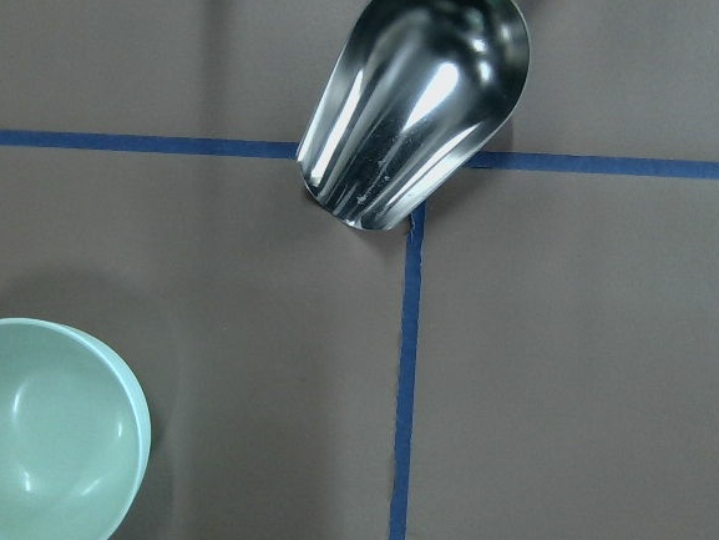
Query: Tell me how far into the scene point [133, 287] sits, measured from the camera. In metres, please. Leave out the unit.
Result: 0.356
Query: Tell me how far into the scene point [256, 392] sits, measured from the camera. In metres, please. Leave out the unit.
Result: 0.352
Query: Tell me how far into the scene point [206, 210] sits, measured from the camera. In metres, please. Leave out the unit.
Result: 0.352
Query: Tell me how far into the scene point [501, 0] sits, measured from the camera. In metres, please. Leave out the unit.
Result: 0.292
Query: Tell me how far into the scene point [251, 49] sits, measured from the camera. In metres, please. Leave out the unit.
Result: 0.349
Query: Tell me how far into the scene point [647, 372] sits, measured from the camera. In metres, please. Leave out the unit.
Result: 0.338
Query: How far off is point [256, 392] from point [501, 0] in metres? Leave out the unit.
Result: 0.258
